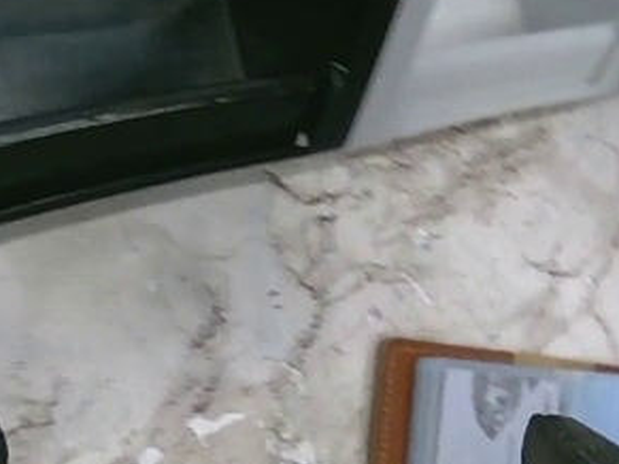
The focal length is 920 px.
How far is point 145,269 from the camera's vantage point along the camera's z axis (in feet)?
0.862

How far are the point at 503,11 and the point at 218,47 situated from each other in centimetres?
11.9

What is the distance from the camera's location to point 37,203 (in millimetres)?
216

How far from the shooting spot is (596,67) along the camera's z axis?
12.63 inches

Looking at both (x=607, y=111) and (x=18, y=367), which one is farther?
(x=607, y=111)

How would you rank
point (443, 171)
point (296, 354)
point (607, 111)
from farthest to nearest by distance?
1. point (607, 111)
2. point (443, 171)
3. point (296, 354)

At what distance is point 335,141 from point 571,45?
0.309ft

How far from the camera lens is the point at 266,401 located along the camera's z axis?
27.9 centimetres

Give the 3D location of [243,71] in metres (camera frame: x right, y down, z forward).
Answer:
(-0.020, -0.047, 0.282)

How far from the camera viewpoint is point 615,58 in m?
0.321

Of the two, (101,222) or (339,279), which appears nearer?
(101,222)

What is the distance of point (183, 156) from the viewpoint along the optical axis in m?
0.236

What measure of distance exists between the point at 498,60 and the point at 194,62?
9.0 centimetres

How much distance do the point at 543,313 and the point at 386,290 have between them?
0.073 m

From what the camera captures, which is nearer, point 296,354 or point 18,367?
point 18,367

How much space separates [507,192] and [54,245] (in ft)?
0.550

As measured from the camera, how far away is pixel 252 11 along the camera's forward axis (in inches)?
10.78

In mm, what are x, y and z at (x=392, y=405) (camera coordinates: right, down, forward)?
(27, 56, 296)

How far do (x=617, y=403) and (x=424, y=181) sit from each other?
0.115m

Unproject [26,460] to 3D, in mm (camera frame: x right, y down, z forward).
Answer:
(-75, 61, 240)

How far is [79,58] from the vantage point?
0.256m

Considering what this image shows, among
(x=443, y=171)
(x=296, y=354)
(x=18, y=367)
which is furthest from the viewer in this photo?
(x=443, y=171)

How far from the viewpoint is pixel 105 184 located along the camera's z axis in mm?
226
